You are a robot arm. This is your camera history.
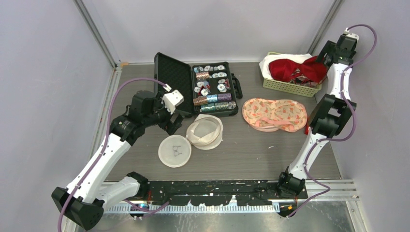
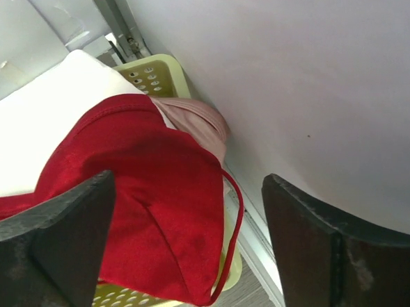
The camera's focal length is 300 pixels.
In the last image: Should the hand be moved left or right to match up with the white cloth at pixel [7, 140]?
Left
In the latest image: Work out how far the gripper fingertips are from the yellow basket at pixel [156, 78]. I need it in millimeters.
175 mm
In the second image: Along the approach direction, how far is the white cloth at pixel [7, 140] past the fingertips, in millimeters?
71 mm
